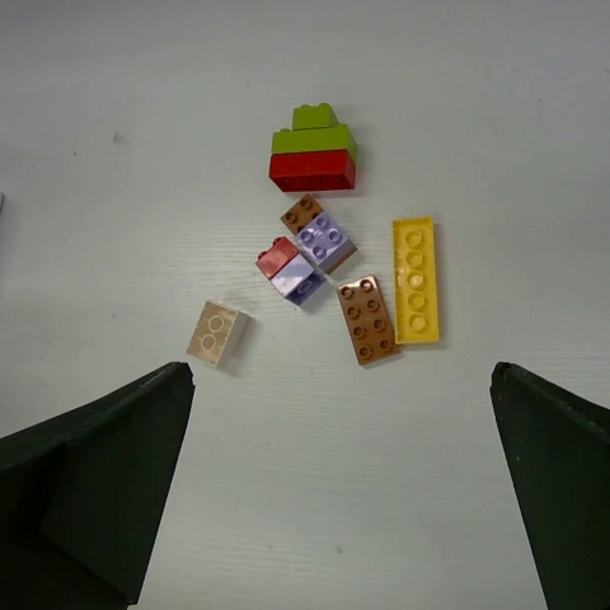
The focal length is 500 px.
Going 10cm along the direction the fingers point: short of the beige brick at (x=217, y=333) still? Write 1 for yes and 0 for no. 1
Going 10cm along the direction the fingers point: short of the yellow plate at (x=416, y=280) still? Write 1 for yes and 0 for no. 1
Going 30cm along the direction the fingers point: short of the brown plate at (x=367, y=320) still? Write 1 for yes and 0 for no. 0
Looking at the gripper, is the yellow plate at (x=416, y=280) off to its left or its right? right
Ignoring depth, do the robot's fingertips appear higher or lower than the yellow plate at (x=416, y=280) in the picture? lower
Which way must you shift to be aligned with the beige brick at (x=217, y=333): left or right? left
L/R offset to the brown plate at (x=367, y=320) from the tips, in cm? right 2.1cm
